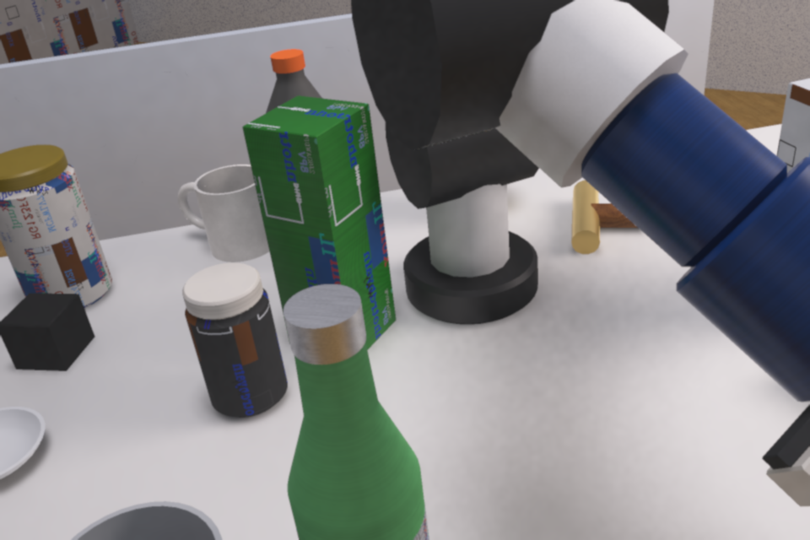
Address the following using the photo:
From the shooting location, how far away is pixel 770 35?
2587mm

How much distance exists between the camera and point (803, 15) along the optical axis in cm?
250.9

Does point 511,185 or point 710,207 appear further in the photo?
point 511,185

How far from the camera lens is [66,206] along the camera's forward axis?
2.313ft

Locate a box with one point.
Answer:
[323,202]

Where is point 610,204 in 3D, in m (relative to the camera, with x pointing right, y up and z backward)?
(0.206, 0.066, -0.777)

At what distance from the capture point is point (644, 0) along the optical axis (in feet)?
0.985

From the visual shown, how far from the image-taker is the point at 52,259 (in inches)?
28.06

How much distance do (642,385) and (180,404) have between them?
360 mm

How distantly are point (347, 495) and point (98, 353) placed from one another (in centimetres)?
44.6

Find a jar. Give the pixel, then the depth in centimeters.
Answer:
(234, 339), 55.1 centimeters

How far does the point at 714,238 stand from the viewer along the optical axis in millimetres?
280

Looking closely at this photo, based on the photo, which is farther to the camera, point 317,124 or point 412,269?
point 412,269

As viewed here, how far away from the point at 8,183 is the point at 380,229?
1.081 feet

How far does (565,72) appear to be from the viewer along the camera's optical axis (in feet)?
0.936

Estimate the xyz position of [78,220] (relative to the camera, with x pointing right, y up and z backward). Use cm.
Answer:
(-30.3, 4.6, -72.1)

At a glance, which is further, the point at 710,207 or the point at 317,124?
the point at 317,124

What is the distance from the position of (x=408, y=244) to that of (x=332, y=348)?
513 mm

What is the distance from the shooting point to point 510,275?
665mm
